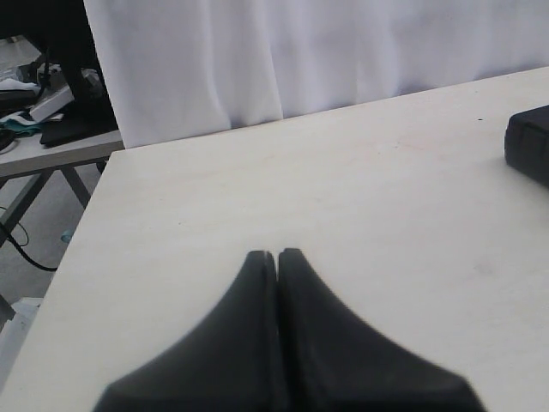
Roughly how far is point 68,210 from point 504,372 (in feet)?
5.453

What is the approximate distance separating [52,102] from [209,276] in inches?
23.22

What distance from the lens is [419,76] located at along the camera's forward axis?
27.48 inches

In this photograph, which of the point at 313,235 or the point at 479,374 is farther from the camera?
the point at 313,235

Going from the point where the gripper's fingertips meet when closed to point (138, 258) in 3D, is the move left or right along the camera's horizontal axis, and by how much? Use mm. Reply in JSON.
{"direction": "left", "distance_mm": 142}

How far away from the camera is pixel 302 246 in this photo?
0.417 meters

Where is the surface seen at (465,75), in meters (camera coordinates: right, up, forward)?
(0.317, 0.183, 0.703)

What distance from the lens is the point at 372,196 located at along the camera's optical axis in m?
0.468

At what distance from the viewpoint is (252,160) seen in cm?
59.0

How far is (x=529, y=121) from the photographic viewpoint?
1.446 ft

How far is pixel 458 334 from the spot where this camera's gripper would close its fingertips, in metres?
0.241

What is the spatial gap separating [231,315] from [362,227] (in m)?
0.361

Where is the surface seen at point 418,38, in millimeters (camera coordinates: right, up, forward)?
(227, 233, 667)

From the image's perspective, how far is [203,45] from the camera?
61.6 cm

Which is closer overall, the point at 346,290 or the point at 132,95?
the point at 346,290

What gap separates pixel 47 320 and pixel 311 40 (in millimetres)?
501

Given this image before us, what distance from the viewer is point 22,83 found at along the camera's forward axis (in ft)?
3.235

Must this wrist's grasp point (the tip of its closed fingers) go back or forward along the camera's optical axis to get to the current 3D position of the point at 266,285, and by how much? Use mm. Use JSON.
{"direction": "back", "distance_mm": 27}

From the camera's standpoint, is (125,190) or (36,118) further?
(36,118)

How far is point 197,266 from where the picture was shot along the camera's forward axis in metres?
0.418

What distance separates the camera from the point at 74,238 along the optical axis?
496 millimetres

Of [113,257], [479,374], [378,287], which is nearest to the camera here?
[479,374]

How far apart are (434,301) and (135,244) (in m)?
0.308

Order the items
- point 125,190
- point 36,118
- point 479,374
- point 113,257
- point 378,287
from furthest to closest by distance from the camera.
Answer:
point 36,118
point 125,190
point 113,257
point 378,287
point 479,374

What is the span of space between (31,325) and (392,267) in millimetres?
329

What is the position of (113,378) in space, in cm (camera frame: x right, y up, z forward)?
(-12.1, -14.5, 32.5)

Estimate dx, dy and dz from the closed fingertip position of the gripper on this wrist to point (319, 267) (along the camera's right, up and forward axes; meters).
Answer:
(0.041, -0.042, 0.269)
